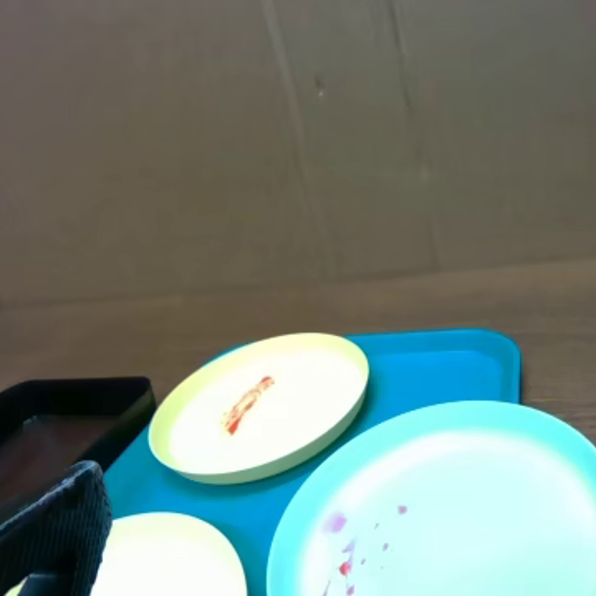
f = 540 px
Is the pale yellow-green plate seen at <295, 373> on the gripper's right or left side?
Left for the pale yellow-green plate seen at <295, 373>.
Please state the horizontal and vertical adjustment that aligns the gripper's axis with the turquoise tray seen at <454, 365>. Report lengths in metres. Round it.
The alignment correction needed for the turquoise tray seen at <454, 365> in the end effector's frame is 0.07 metres to the right and 0.17 metres down.
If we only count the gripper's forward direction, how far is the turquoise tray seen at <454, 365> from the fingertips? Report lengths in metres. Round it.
0.31 metres.
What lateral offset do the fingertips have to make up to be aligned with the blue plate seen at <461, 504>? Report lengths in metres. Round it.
Something like 0.06 metres to the right.
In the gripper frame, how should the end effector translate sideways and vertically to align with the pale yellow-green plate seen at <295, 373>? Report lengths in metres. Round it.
It's 0.06 metres to the left and 0.19 metres down in the gripper's frame.
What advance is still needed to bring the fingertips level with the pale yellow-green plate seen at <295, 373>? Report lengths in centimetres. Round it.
34 centimetres ahead.
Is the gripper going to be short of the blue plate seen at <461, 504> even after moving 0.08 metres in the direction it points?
Yes
